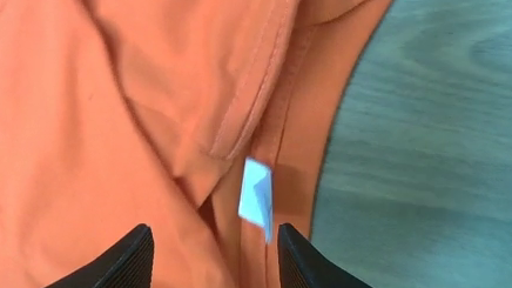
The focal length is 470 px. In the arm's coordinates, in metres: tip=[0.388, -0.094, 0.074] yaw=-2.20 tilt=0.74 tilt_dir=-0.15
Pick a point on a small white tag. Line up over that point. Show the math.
Small white tag: at (255, 203)
Where the gripper would land: (255, 202)
Error right in the picture ≈ -0.001 m
Error up in the picture ≈ -0.002 m
Picture right, in the arm's axes = (cos(yaw), sin(yaw)) = (cos(-2.20), sin(-2.20)) = (-0.589, -0.808)
Picture up, in the arm's axes = (-sin(yaw), cos(yaw)) = (0.808, -0.589)
Move = error right · picture right + error up · picture up = -0.001 · (-0.589, -0.808) + (-0.002) · (0.808, -0.589) = (-0.001, 0.002) m
Target = tip + move = (0.388, -0.094) + (-0.001, 0.002) = (0.387, -0.092) m
Length of the move = √((-0.001)² + 0.002²) = 0.002 m
Lined up already (within 0.02 m)? 0.002 < 0.02, so yes
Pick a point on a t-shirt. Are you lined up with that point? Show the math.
T-shirt: at (67, 86)
Where the gripper would land: (255, 202)
Error right in the picture ≈ -0.092 m
Error up in the picture ≈ 0.045 m
Picture right, in the arm's axes = (cos(yaw), sin(yaw)) = (cos(-2.20), sin(-2.20)) = (-0.589, -0.808)
Picture up, in the arm's axes = (-sin(yaw), cos(yaw)) = (0.808, -0.589)
Move = error right · picture right + error up · picture up = -0.092 · (-0.589, -0.808) + 0.045 · (0.808, -0.589) = (0.091, 0.048) m
Target = tip + move = (0.388, -0.094) + (0.091, 0.048) = (0.479, -0.046) m
Length of the move = √(0.091² + 0.048²) = 0.103 m
Lined up (within 0.02 m)? 0.103 ≥ 0.02, so no
